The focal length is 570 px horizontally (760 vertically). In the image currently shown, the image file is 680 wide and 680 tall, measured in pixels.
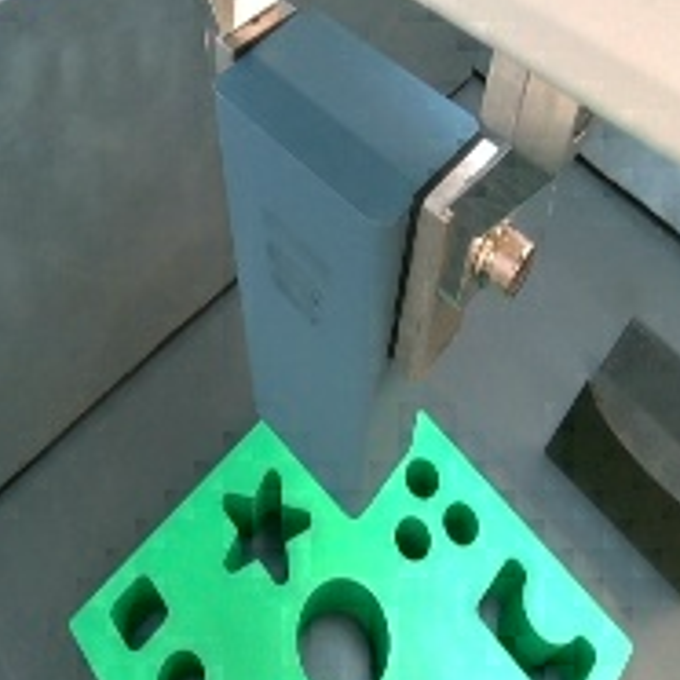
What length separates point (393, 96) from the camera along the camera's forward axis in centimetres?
12.4

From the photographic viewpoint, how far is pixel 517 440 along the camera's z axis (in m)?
0.442

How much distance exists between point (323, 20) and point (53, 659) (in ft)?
1.120

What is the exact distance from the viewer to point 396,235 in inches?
4.39

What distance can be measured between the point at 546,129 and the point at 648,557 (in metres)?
0.382

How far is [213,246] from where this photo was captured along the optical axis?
0.468 metres

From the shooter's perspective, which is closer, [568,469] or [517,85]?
[517,85]

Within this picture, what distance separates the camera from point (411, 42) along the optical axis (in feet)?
1.917

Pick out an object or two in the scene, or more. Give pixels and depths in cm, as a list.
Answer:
- green board (173, 601): 31.7 cm

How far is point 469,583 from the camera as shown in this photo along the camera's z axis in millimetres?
337

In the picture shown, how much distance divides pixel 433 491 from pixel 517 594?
6.9 cm

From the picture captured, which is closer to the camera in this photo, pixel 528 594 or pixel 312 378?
pixel 312 378

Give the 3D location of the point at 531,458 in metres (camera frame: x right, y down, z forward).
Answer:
(0.143, 0.067, 0.436)

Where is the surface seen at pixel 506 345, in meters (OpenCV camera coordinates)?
(0.136, 0.004, 0.481)

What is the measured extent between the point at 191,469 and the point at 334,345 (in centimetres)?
29.7

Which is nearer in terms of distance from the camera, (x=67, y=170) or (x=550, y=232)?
(x=67, y=170)

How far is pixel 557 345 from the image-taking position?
0.485m

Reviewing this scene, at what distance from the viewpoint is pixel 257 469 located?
1.175 ft
